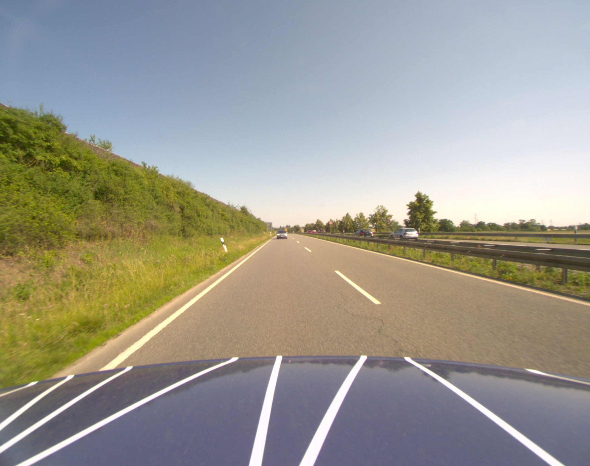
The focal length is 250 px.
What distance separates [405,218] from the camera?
143 feet

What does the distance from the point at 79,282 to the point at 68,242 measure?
6.30 feet

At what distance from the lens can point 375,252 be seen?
1680 cm

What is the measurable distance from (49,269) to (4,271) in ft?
2.76

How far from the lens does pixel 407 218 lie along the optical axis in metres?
43.6

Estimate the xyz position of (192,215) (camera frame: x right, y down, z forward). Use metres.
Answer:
(-7.14, -1.22, 16.90)

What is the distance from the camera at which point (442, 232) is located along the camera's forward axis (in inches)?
1217

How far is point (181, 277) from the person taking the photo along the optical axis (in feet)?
28.1

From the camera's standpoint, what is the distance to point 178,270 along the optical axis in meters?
9.26

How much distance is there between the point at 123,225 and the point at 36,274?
4.79m

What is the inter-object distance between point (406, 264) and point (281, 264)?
5.48m

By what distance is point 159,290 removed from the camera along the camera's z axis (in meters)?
6.01

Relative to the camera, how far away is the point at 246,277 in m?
8.78

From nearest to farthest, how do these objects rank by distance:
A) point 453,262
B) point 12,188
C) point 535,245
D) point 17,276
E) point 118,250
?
point 17,276
point 12,188
point 118,250
point 453,262
point 535,245

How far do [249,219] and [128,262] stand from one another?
4594 cm

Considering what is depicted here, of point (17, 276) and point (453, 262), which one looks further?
point (453, 262)

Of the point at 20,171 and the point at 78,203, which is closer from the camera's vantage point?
the point at 20,171

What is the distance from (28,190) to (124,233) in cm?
395

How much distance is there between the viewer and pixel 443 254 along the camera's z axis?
34.6 feet

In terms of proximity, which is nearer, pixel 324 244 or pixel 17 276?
pixel 17 276

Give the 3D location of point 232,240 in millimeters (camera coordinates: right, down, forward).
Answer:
(-7570, 884, 29381)

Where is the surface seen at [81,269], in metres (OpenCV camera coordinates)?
(-6.70, 1.15, 7.40)

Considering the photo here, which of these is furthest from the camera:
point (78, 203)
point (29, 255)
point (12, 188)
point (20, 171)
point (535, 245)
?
point (535, 245)
